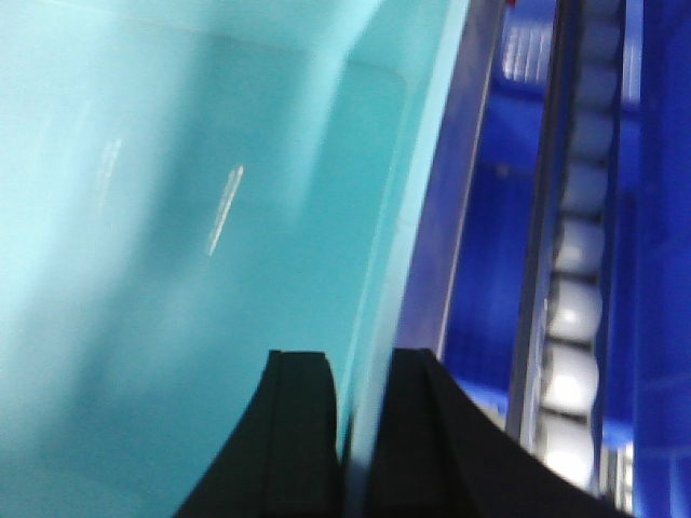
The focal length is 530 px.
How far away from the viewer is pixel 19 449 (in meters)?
0.21

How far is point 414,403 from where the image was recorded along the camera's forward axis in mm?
96

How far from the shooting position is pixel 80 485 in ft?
0.70

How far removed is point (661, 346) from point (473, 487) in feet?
0.82

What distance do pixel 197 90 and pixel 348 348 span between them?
0.13 meters

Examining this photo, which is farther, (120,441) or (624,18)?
(624,18)

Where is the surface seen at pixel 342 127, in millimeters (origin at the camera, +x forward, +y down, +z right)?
(228, -48, -1)

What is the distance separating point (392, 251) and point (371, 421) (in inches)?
1.71

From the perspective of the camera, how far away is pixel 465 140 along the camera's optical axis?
28.3cm

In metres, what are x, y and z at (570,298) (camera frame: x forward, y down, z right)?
(0.297, 0.032, 0.125)

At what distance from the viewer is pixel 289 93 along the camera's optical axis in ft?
0.76

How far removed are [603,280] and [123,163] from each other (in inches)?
10.11

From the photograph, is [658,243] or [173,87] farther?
[658,243]

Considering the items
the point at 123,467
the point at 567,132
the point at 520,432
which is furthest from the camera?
the point at 567,132

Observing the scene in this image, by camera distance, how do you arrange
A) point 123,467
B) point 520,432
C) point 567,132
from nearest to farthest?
1. point 123,467
2. point 520,432
3. point 567,132

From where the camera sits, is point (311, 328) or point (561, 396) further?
point (561, 396)

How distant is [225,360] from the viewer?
22.0 centimetres

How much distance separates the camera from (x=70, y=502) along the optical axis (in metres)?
0.21

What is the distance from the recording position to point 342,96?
229mm

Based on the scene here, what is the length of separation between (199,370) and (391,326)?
0.440 feet

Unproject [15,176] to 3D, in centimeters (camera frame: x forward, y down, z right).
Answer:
(23.3, -2.8, -14.2)

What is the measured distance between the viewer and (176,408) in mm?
220

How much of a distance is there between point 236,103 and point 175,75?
2.9 cm
